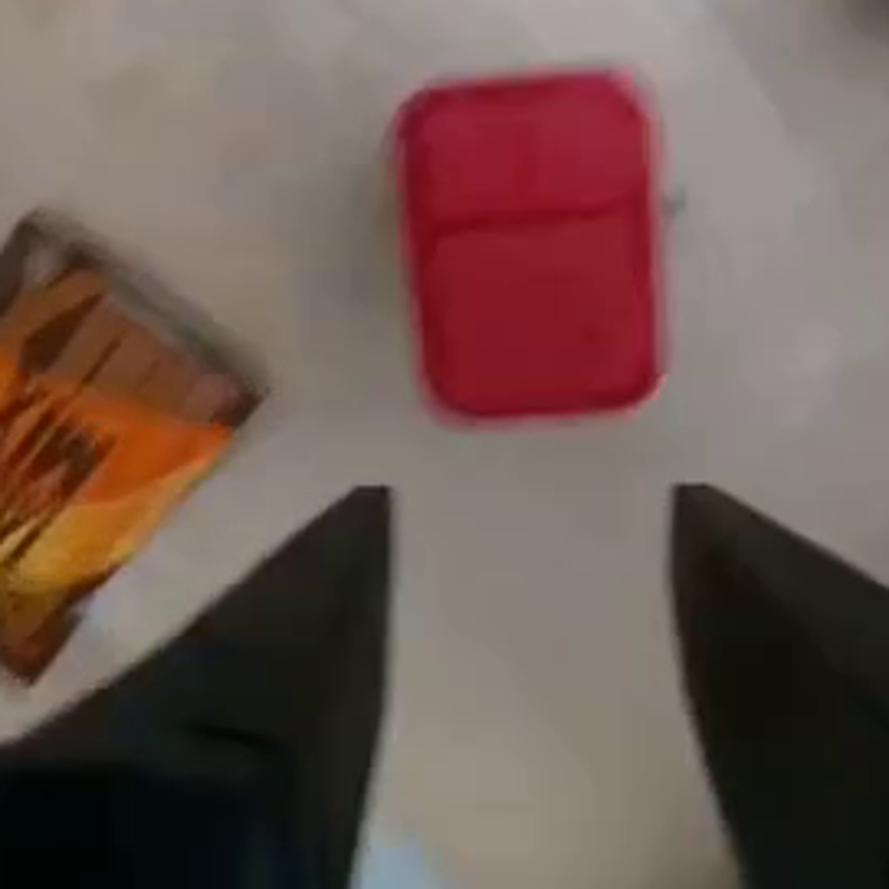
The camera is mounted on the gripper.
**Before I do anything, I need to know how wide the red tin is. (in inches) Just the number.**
1.8

